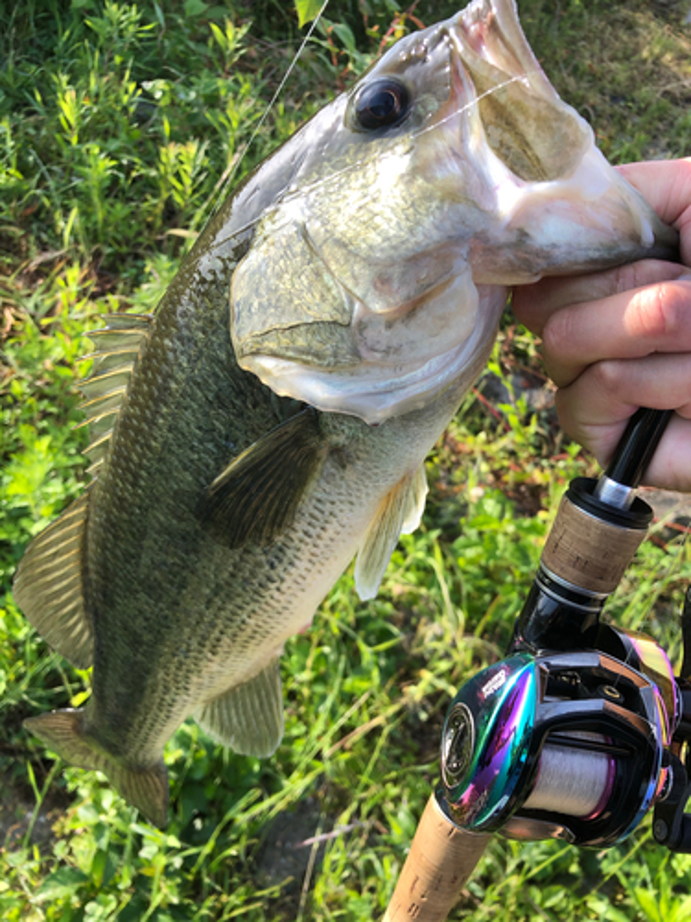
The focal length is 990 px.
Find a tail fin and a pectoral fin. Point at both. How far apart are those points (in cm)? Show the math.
Tail fin: at (98, 758), depth ≈ 40.8 cm
Pectoral fin: at (266, 484), depth ≈ 31.5 cm
Gap in the image plane ≈ 13.8 cm
Depth gap = 40.8 − 31.5 = 9.3 cm
Distance = √(gap in the image plane² + depth gap²) = √(13.8² + 9.3²) = 16.6 cm
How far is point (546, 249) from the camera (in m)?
0.26
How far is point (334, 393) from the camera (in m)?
0.29
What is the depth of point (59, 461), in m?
0.53
